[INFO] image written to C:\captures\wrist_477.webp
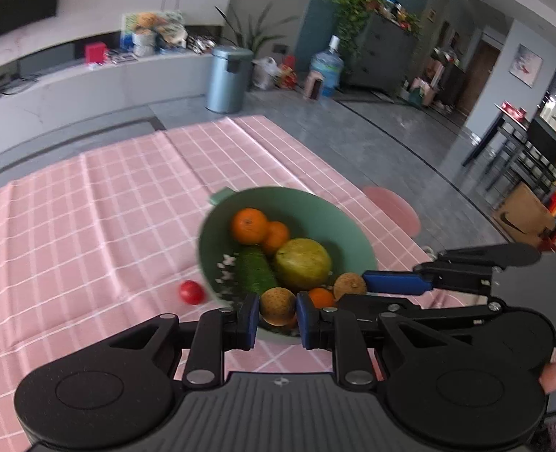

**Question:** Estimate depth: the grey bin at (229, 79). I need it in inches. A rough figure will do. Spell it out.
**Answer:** Fifty-four inches.

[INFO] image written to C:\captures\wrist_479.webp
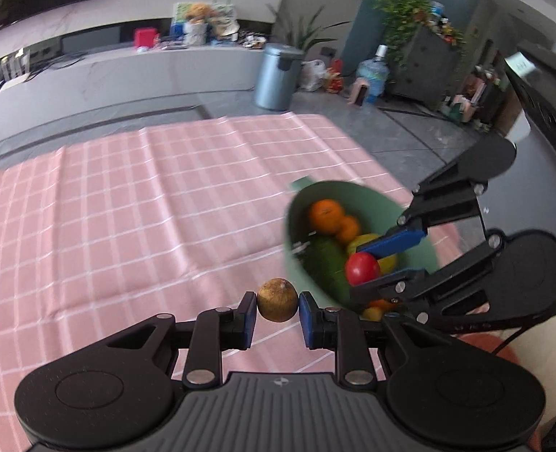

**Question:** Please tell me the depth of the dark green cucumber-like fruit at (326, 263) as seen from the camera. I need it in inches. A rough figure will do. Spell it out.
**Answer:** Eleven inches.

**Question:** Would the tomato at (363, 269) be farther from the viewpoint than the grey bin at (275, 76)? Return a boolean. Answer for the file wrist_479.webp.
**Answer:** False

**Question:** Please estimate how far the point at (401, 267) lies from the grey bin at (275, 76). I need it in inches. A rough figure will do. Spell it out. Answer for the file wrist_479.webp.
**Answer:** Fifty-six inches.

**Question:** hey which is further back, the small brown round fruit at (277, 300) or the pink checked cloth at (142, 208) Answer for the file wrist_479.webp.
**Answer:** The pink checked cloth.

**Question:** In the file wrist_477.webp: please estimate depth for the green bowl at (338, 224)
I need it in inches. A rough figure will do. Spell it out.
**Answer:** Thirteen inches.

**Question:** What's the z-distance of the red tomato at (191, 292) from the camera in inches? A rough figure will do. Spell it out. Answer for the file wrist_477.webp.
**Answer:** Eleven inches.

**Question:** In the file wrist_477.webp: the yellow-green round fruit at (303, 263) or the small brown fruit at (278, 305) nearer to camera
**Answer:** The small brown fruit.

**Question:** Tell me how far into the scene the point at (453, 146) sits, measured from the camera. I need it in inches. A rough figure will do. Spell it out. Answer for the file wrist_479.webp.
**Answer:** Eighty-five inches.

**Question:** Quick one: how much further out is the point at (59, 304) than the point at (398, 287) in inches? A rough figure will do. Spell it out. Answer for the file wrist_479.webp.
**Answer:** Three inches.

